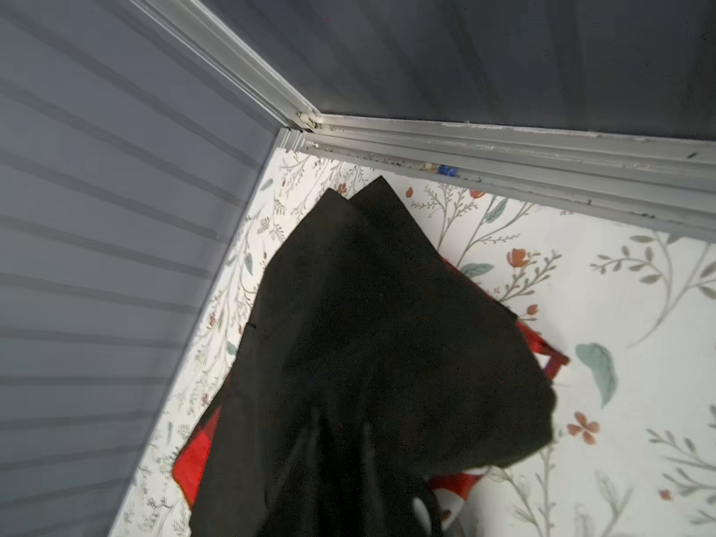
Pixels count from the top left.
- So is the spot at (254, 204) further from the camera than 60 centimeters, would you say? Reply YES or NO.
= NO
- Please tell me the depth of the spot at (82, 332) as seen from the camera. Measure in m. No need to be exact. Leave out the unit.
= 0.36
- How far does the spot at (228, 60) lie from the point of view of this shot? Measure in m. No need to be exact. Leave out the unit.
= 0.36
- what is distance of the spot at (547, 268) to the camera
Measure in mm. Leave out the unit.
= 184
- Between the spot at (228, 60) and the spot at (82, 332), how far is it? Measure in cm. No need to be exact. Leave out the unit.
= 36
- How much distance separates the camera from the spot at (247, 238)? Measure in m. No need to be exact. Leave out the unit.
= 0.39
